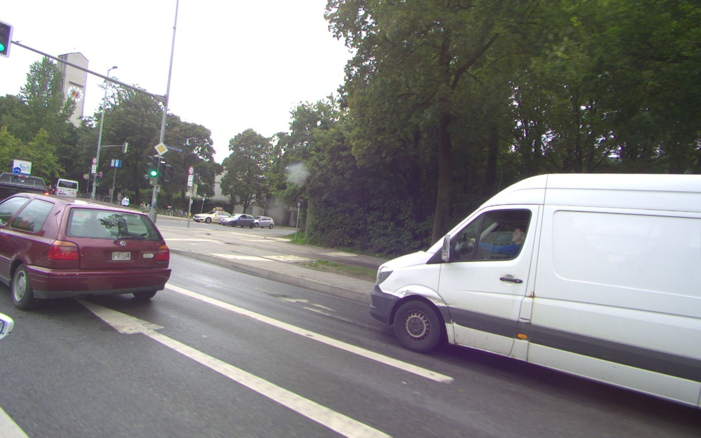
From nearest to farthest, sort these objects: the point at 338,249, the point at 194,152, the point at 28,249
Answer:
the point at 28,249 → the point at 338,249 → the point at 194,152

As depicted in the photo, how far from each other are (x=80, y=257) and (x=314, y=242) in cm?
1577

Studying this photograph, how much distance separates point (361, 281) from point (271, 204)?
155ft

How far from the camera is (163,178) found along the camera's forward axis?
1543cm

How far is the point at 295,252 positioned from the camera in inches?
640

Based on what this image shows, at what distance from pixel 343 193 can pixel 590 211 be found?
1759 cm

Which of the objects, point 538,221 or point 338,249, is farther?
point 338,249

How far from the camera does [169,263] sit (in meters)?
5.11

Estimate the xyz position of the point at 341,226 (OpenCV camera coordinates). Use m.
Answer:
(-0.58, -0.12, 19.38)

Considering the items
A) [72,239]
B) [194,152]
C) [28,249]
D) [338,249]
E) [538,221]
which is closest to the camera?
[72,239]

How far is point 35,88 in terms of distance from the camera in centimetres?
5803

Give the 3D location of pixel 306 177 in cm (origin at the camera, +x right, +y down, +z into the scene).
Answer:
(-241, -265, 1926)

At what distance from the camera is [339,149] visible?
17656 mm

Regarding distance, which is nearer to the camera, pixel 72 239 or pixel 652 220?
pixel 652 220

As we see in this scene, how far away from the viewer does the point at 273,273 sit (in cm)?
959

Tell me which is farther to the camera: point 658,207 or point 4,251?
point 4,251

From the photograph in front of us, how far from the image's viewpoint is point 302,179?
65.0 feet

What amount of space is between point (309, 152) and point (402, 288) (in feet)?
82.0

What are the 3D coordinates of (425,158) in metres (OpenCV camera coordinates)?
(3.46, -3.16, 16.86)

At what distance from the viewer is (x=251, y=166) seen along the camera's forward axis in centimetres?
5075

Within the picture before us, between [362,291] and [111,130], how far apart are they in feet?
166

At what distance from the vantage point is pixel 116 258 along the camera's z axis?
14.3ft

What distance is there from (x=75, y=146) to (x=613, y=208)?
2866 inches
